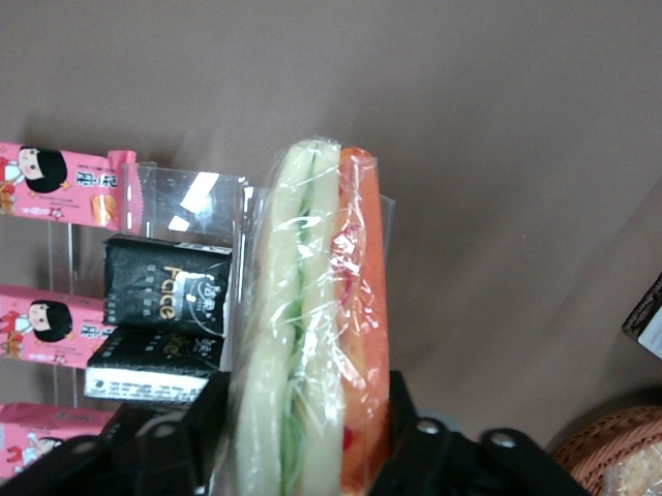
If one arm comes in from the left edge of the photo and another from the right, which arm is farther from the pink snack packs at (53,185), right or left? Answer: right
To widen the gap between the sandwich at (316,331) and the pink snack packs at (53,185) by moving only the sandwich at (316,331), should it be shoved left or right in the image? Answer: right
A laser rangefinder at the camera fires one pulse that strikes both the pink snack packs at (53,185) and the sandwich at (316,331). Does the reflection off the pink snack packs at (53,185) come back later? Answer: yes
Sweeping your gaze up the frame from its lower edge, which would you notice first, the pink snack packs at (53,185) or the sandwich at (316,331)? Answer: the sandwich
